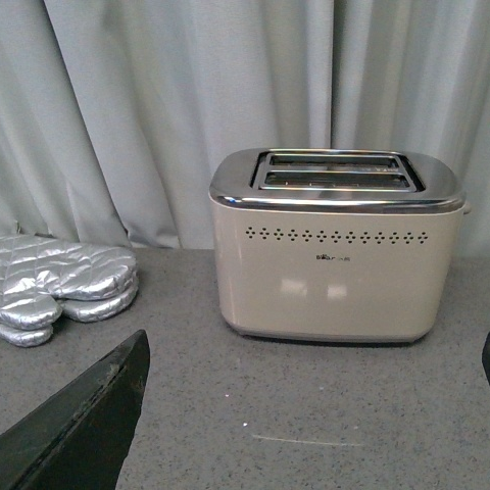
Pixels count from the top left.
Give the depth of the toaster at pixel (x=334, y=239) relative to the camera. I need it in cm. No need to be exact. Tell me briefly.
Approximately 38 cm.

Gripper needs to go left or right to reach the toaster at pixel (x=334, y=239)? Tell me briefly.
That's right.

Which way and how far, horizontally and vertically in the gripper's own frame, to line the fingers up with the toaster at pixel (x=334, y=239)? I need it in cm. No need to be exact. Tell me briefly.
The gripper should go 5 cm right and 11 cm down.

